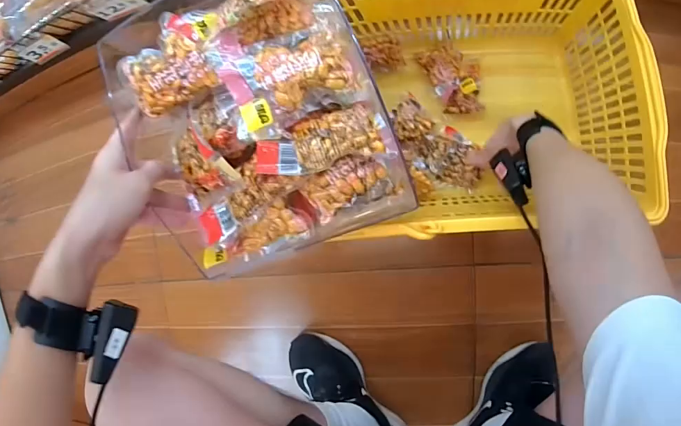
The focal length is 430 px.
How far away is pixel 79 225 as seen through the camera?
27.5 centimetres

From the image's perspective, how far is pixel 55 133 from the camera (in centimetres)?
92.6

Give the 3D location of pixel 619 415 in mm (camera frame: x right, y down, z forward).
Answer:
(158, 101, 179)

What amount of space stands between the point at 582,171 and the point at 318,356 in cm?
54.5

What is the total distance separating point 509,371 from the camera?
65.5 cm

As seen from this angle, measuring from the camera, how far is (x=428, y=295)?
27.90 inches

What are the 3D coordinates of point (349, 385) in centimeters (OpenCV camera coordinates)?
(1.8, 28.4, 67.0)

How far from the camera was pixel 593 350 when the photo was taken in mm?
217

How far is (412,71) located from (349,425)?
22.48 inches

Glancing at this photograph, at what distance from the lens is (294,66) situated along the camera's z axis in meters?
0.340

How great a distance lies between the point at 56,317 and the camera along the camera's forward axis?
0.258 metres

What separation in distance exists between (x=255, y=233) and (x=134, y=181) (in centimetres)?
12.3

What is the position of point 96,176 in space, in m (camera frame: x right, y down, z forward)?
(-0.194, -0.036, 0.306)

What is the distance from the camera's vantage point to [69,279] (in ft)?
0.883

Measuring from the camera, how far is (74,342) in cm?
27.0
